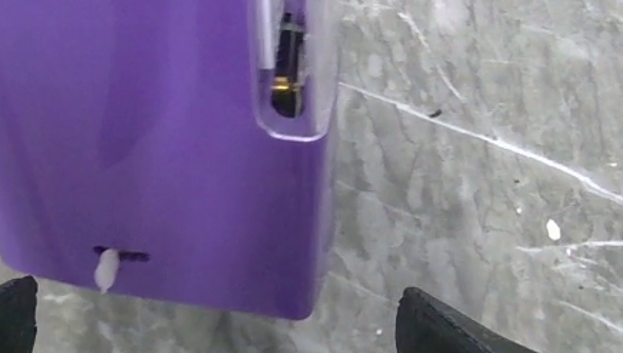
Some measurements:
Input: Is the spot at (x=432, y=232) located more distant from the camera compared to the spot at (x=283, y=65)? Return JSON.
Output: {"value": true}
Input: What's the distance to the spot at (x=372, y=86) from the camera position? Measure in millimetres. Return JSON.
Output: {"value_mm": 265}
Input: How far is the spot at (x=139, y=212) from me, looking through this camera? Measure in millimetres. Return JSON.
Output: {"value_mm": 163}
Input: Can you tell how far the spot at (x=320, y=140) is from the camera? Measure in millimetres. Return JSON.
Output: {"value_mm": 155}
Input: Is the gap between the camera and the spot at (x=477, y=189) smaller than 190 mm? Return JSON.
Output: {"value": false}
